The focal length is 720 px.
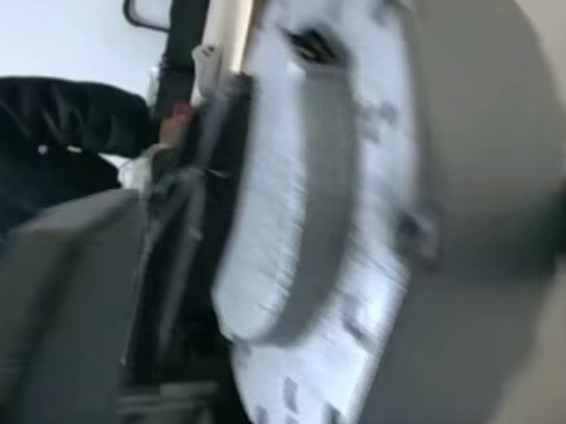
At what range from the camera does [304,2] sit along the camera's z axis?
130mm

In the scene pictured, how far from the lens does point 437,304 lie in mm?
101

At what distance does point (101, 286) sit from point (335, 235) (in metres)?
0.04

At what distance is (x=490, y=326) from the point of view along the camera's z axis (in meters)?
0.11

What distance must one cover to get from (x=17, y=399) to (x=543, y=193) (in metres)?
0.08

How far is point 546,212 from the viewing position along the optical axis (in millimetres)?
105

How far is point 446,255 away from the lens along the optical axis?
98mm

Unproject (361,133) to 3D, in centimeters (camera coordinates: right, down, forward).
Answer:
(1.2, -1.2, 11.0)

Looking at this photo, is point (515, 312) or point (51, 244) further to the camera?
point (515, 312)

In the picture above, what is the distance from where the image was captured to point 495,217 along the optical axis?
10.1 centimetres

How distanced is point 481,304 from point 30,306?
0.203ft

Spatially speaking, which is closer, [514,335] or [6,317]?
[6,317]

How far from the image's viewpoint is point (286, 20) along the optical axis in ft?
0.45

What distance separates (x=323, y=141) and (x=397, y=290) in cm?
2.7

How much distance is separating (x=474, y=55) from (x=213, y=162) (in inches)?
2.29

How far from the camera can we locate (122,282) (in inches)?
3.71

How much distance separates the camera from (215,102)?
0.15 metres

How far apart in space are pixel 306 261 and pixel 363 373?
0.02m

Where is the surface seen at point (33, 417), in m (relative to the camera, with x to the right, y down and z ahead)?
(-0.024, 0.019, 0.069)

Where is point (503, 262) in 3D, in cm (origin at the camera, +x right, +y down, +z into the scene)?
(3.1, 0.7, 10.3)
